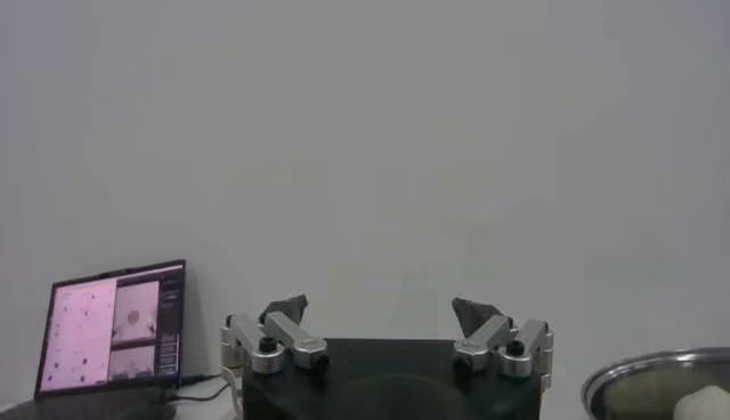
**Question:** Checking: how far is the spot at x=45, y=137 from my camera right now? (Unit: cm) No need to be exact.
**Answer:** 97 cm

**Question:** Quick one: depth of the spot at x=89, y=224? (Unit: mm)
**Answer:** 926 mm

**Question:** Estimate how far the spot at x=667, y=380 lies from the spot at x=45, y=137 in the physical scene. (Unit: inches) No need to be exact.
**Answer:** 54 in

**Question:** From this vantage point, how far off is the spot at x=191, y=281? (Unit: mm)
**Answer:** 838 mm

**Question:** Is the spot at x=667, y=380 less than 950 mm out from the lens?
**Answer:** Yes

